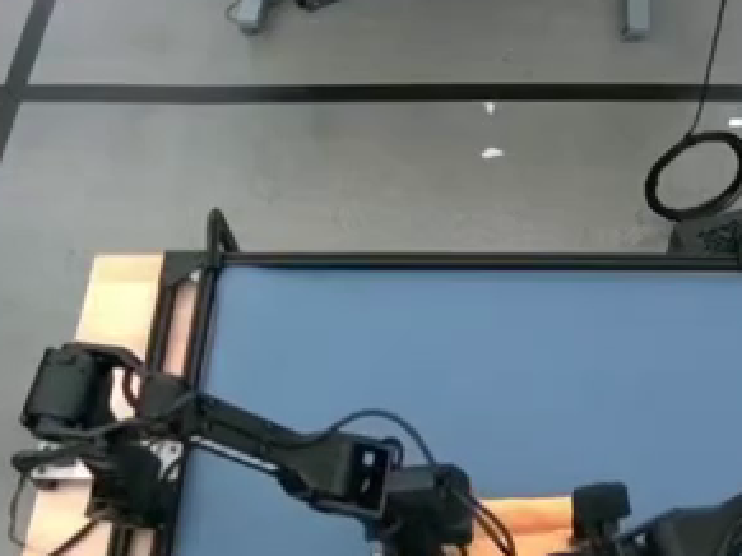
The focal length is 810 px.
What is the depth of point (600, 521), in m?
0.915
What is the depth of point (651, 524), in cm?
76.1
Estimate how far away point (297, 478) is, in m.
0.773
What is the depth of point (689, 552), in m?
0.735
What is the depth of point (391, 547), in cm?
89.9
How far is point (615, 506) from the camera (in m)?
0.915
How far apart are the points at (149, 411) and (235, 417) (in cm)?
7.7
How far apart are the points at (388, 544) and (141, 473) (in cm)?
28.8
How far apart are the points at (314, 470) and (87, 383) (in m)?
0.212
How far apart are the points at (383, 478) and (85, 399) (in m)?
0.283
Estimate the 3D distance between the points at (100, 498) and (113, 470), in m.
0.083
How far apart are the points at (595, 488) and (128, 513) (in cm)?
52.9
